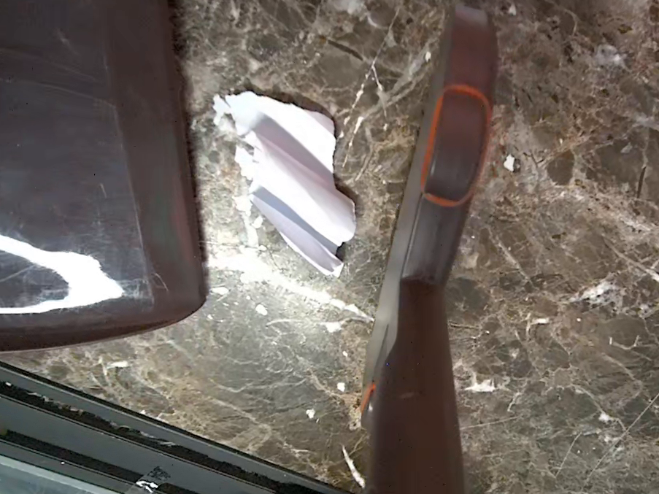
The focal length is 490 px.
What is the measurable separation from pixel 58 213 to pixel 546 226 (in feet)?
0.813

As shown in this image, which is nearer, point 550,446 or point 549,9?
point 549,9

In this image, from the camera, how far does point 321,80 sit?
0.249 m

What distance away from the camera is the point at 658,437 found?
1.018ft

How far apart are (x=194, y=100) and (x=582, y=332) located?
25.1cm

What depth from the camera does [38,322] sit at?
271 millimetres

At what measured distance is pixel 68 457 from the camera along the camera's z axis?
324 millimetres

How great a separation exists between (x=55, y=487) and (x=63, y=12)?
25.4 centimetres

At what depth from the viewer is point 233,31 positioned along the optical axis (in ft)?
0.804

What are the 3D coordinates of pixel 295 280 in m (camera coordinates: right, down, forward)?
(-0.016, 0.019, 0.282)

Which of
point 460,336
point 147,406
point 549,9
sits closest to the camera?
point 549,9

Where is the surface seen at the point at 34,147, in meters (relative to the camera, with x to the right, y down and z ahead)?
(-0.125, -0.039, 0.247)

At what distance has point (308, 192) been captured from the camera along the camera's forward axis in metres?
0.266

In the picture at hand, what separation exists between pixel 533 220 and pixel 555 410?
0.130 meters

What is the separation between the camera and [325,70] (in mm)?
248

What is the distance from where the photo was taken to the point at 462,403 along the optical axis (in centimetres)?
30.5

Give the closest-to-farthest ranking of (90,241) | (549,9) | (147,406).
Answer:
(549,9)
(90,241)
(147,406)

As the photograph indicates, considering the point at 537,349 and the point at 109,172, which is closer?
the point at 109,172

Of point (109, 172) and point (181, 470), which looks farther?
point (181, 470)

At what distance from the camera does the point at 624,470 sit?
12.58 inches

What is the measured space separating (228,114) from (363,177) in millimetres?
71

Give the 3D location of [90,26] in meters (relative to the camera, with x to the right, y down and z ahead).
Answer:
(-0.097, -0.086, 0.239)

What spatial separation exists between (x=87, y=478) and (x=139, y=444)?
39 mm
